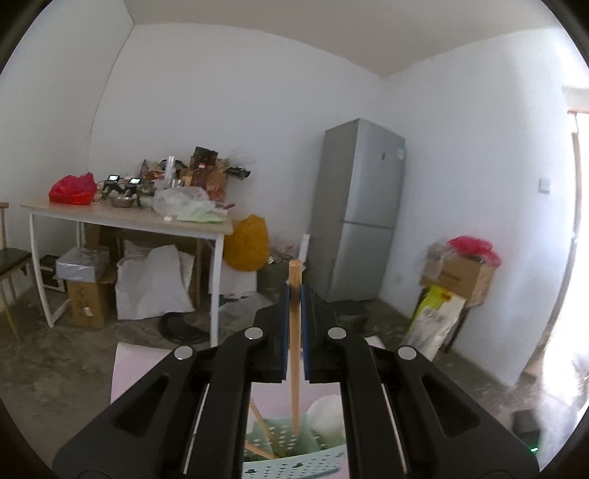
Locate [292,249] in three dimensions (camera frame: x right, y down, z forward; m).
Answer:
(-0.036, 0.164, 2.321)

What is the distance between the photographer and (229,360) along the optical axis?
6.3 centimetres

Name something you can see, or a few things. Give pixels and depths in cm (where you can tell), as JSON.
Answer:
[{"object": "basket", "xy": [295, 464]}, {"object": "cluttered white side table", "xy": [129, 217], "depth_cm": 73.0}, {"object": "wooden chopstick", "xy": [295, 343]}, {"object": "grey fridge", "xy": [361, 210], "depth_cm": 191.8}]

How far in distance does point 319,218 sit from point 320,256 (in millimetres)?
386

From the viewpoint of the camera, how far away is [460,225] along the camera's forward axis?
151.1 centimetres

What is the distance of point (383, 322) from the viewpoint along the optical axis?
1682mm

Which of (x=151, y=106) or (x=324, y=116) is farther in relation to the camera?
(x=324, y=116)

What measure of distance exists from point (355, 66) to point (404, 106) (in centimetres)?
87.5

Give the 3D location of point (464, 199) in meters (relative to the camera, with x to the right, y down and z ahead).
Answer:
(1.417, -0.284, 1.490)

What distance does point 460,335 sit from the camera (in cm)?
125.5

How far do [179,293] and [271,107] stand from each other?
194.4cm

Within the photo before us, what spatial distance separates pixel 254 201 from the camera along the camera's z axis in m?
2.188

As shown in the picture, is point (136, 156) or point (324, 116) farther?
point (324, 116)

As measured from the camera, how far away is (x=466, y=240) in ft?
3.988

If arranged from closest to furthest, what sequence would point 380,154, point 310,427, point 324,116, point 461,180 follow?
point 310,427 → point 461,180 → point 380,154 → point 324,116

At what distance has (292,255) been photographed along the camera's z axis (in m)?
2.254

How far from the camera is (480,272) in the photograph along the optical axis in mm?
1022

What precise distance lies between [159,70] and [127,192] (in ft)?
5.189
